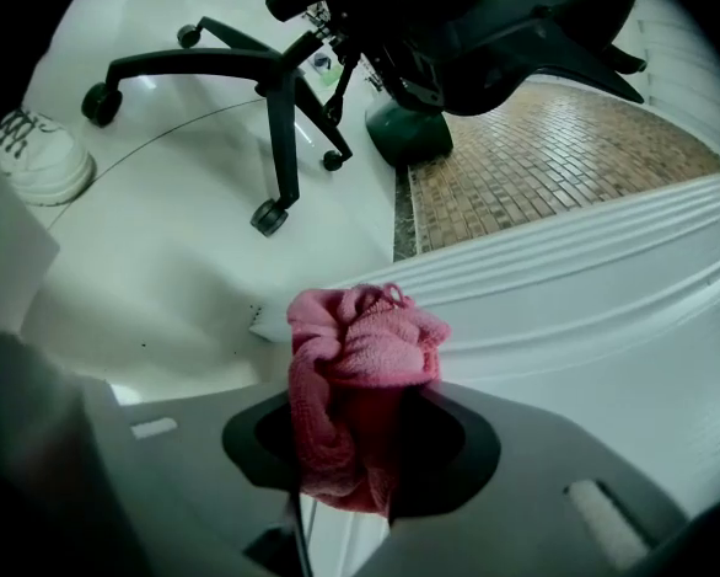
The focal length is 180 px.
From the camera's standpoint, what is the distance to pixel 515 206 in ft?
2.001

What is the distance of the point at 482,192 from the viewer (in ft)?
2.506

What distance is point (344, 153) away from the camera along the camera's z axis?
1.715 feet

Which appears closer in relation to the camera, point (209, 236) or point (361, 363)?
point (361, 363)

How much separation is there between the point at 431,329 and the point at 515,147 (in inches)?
58.51

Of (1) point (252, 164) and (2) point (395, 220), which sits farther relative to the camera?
(2) point (395, 220)

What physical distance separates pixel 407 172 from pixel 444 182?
0.479 m

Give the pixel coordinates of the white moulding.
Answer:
[606,278]

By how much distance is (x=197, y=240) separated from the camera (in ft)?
0.753

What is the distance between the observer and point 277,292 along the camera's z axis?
13.18 inches

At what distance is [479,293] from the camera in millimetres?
103

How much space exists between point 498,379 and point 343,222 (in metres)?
0.584

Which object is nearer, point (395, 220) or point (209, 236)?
point (209, 236)

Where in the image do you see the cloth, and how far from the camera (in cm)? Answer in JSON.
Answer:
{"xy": [361, 351], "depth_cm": 8.4}

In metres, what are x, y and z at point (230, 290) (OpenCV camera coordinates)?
(-0.209, 0.005, 0.264)

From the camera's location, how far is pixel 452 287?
0.382ft

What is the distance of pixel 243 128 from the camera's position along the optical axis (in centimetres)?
31.1

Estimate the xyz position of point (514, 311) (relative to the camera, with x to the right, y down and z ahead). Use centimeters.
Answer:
(8.6, 1.4, 8.5)

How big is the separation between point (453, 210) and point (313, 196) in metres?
0.695
